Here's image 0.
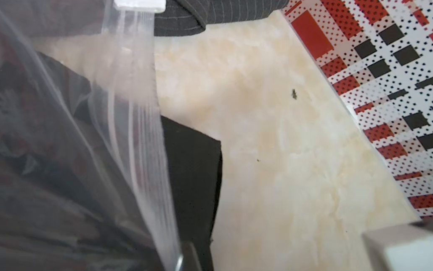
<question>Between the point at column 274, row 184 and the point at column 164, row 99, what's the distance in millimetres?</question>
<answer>Estimated: 125 mm.</answer>
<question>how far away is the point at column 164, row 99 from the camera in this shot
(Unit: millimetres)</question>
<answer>It's 231 mm away.</answer>
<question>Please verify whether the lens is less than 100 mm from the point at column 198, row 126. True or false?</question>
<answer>false</answer>
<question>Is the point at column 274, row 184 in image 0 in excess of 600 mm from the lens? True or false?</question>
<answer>false</answer>
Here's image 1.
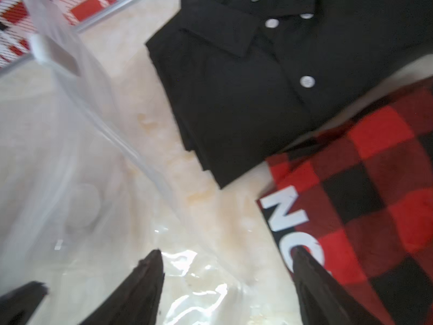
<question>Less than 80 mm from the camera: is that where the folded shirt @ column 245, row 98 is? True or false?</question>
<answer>false</answer>
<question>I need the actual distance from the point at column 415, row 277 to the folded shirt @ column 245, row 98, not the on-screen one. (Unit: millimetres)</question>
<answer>I get 197 mm.</answer>
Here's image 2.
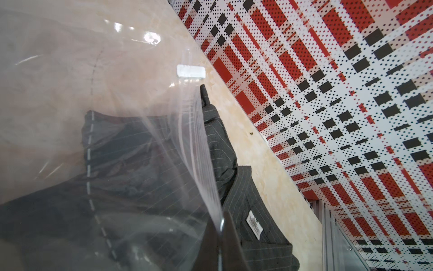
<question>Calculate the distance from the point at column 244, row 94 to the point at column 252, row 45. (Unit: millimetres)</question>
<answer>roughly 120 mm</answer>
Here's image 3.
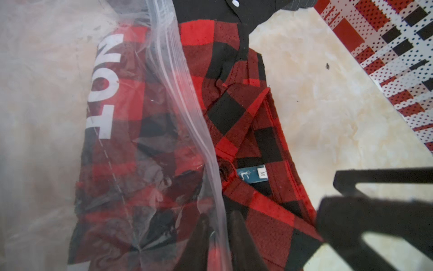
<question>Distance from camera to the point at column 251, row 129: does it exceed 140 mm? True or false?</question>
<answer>true</answer>
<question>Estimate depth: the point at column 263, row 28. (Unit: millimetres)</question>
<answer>262 mm.</answer>
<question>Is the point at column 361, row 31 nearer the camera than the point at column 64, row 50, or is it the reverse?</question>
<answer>Should be the point at column 64, row 50.</answer>
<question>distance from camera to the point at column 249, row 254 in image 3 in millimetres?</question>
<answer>Estimated at 63 mm.</answer>
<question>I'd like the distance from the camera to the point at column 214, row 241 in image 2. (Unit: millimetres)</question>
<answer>The point at column 214, row 241 in image 2 sits about 70 mm away.</answer>
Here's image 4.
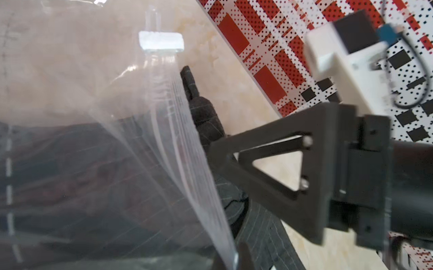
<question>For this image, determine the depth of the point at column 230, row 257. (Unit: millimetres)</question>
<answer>Its depth is about 85 mm.</answer>
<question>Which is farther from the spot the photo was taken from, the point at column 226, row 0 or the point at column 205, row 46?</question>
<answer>The point at column 226, row 0, by depth.</answer>
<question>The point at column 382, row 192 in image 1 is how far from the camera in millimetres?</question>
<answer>About 135 mm.</answer>
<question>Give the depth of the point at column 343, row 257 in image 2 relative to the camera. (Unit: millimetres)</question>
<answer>Around 394 mm.</answer>
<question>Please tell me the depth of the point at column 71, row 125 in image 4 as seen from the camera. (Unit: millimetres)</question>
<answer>Close to 182 mm.</answer>
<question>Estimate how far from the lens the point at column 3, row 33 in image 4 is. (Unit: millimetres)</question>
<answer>It's 180 mm away.</answer>
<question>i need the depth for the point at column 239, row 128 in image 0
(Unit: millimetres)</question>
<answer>Its depth is about 272 mm.</answer>
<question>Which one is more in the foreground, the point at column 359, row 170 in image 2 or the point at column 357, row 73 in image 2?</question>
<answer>That's the point at column 357, row 73 in image 2.</answer>
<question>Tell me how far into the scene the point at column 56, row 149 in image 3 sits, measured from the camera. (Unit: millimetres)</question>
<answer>The point at column 56, row 149 in image 3 sits about 155 mm away.</answer>
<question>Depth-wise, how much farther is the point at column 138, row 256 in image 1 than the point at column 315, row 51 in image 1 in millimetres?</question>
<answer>Depth difference is 53 mm.</answer>
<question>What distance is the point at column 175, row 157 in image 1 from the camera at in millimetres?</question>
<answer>It's about 241 mm away.</answer>
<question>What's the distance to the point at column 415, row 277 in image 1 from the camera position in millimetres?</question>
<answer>I'd say 127 mm.</answer>
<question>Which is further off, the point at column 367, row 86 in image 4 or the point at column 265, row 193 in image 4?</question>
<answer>The point at column 367, row 86 in image 4.</answer>
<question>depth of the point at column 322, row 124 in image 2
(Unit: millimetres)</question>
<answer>It's about 383 mm away.</answer>
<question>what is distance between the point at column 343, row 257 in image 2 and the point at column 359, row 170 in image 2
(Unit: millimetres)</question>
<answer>Approximately 219 mm.</answer>
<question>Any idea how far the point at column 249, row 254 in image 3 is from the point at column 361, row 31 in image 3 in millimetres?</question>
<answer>roughly 467 mm</answer>
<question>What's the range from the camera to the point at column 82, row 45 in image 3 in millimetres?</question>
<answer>That's 191 mm.</answer>
